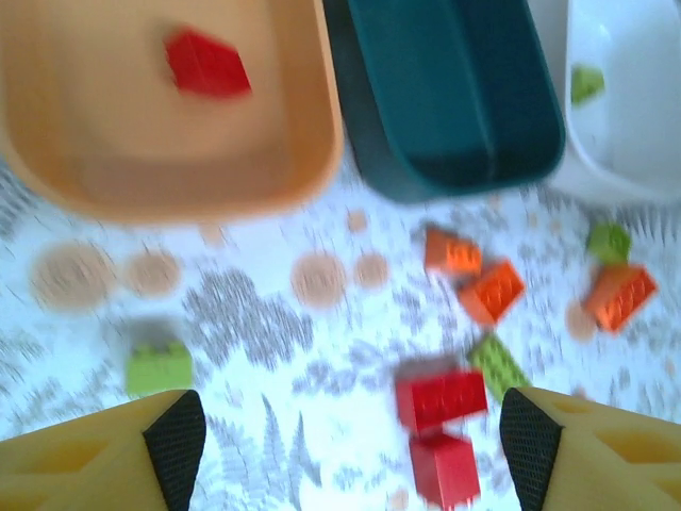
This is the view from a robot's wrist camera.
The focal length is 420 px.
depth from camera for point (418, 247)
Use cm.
Looks like 32.6 cm.
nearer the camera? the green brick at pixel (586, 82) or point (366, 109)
Point (366, 109) is closer.
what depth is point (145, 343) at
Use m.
Somewhere near 0.240 m.
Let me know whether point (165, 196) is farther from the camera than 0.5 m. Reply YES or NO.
NO.
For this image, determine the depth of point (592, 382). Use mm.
Roughly 379 mm.
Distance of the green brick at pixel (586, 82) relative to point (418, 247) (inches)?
The distance is about 9.9 in.
